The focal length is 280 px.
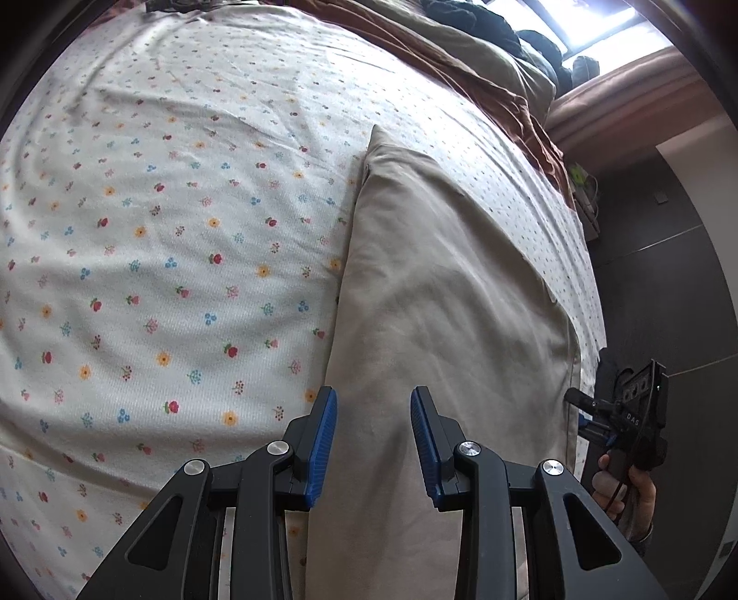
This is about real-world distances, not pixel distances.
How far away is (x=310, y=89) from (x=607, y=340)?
5.191 ft

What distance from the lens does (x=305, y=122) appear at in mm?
209

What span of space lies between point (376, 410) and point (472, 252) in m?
0.15

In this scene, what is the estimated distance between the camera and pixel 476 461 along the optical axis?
0.231ft

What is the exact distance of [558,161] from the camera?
63.9 cm

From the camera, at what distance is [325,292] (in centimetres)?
17.7

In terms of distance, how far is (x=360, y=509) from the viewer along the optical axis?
116 mm

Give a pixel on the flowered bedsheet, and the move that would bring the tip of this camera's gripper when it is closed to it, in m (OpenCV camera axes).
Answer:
(184, 258), offset (-0.104, -0.069, 0.001)

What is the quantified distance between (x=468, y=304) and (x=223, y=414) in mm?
161

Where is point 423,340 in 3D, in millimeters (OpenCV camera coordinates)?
(29, 11, 150)

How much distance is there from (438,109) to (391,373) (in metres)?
0.47

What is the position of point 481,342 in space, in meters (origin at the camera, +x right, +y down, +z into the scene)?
(0.078, 0.016, 0.187)

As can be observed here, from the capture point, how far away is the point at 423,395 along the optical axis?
11.2cm

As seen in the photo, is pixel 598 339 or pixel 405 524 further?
pixel 598 339

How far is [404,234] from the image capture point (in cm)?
16.5

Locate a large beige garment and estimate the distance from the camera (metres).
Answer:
[442, 295], 0.166 metres

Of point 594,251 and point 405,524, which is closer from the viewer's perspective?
point 405,524

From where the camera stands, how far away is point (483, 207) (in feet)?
1.13

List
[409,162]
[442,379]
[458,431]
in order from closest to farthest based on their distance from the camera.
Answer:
[458,431] → [442,379] → [409,162]
